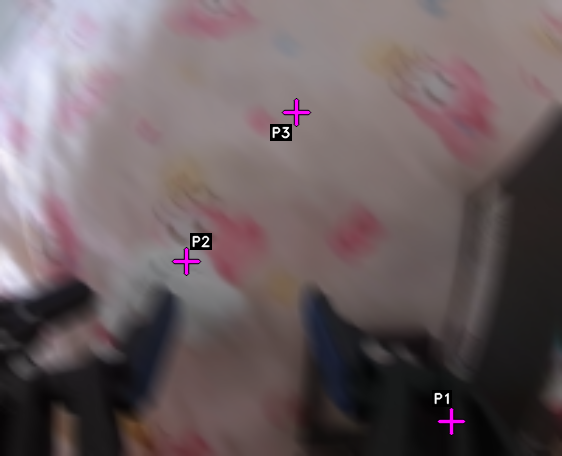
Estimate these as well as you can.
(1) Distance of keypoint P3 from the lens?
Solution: Around 179 millimeters.
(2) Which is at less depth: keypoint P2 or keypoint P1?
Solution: Keypoint P1.
